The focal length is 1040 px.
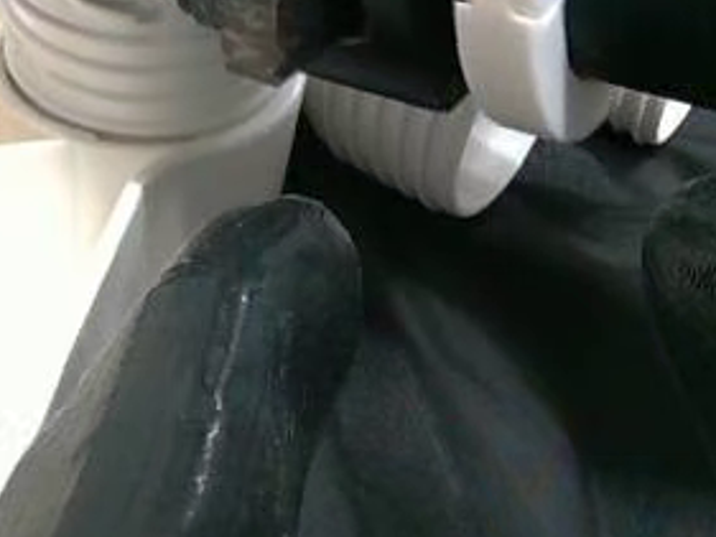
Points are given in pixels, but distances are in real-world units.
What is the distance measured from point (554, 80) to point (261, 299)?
0.04 m

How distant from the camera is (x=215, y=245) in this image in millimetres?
85

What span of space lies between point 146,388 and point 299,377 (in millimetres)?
14

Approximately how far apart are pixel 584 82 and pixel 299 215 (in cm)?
3.8

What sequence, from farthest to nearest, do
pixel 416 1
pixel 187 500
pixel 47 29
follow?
pixel 47 29, pixel 416 1, pixel 187 500

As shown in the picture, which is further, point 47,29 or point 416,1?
point 47,29

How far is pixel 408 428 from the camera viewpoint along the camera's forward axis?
0.603 feet

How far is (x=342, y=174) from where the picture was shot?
0.737 feet

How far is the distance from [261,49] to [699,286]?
0.05 m

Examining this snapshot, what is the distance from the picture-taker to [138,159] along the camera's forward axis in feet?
0.54

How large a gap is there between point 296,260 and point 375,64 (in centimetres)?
3.8

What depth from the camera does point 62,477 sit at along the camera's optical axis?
0.208 ft

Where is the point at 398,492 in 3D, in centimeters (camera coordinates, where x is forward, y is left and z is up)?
(17.5, -0.7, -3.6)

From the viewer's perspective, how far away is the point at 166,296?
3.04 inches

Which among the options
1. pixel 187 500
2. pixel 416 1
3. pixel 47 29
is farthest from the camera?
pixel 47 29

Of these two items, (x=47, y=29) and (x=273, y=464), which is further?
(x=47, y=29)

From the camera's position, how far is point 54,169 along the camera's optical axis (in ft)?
0.54

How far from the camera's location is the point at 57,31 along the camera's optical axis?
15.0 cm

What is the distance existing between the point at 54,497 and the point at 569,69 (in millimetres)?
68

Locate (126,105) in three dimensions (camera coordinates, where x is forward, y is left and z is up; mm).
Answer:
(158, 35, 25)

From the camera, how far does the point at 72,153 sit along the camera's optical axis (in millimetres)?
164

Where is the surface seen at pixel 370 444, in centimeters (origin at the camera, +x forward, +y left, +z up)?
(18.0, -0.2, -2.9)
